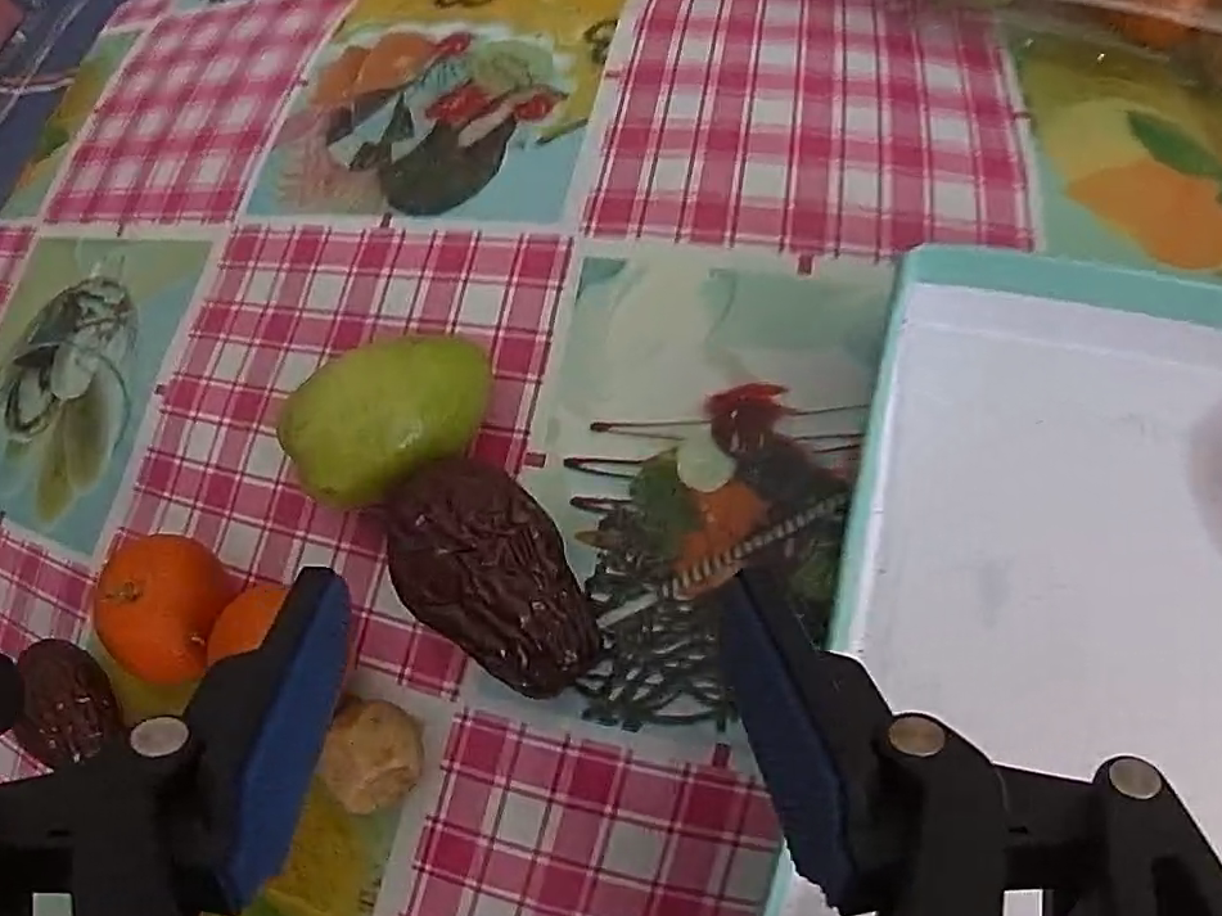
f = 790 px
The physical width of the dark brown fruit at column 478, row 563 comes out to 1.3 inches.
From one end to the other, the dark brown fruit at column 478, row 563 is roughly 2.1 inches.
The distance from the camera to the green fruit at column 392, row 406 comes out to 6.7 inches.
